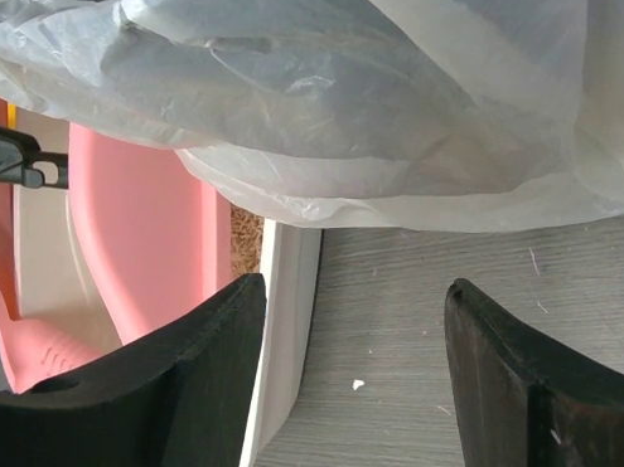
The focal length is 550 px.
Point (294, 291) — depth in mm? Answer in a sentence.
The camera is separated from point (294, 291) by 357 mm.

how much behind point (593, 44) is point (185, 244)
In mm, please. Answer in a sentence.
Relative to point (593, 44), point (185, 244) is further back by 182 mm.

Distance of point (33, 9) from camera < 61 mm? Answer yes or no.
no

